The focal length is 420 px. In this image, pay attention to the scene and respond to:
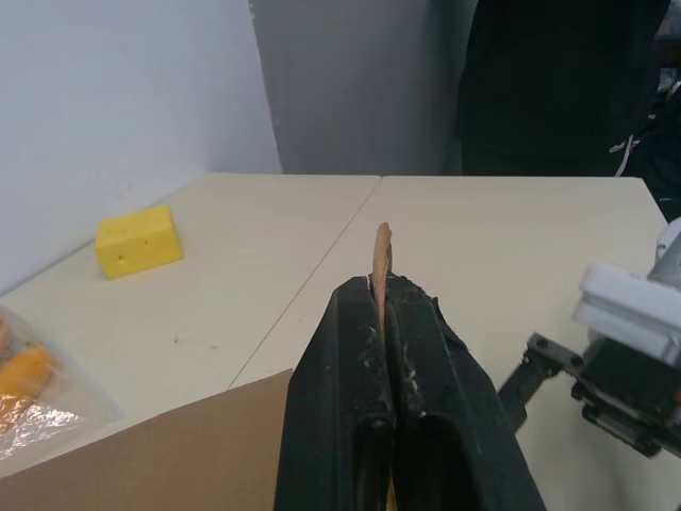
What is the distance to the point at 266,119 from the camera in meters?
1.02

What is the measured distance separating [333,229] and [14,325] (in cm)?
37.6

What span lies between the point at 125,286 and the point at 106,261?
0.156ft

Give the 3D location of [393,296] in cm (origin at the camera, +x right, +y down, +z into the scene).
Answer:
(0.9, 0.8, 7.8)

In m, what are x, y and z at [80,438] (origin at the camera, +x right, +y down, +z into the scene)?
(-0.207, 0.144, 0.326)

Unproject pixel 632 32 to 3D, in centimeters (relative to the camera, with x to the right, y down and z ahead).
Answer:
(56.7, -43.7, 81.3)

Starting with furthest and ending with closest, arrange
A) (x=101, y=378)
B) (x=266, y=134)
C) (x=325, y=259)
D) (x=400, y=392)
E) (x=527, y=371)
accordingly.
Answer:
(x=266, y=134), (x=325, y=259), (x=101, y=378), (x=527, y=371), (x=400, y=392)

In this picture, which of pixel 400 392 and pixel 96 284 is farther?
pixel 96 284

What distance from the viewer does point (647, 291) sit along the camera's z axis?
14.7cm

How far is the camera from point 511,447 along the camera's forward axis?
56mm

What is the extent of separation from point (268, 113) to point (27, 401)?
832mm

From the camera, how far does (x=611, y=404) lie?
165 millimetres

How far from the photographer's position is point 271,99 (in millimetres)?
1034

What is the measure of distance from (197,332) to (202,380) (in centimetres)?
7.3

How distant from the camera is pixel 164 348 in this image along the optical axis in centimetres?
40.7

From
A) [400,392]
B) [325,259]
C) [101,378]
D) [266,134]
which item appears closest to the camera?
[400,392]

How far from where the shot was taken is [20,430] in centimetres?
33.1

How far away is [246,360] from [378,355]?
34.0cm

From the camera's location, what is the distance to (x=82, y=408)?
13.78 inches

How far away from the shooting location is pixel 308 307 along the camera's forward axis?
440mm

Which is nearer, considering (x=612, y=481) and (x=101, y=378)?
(x=612, y=481)

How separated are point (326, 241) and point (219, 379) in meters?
0.25

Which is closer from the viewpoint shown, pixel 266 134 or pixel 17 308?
pixel 17 308
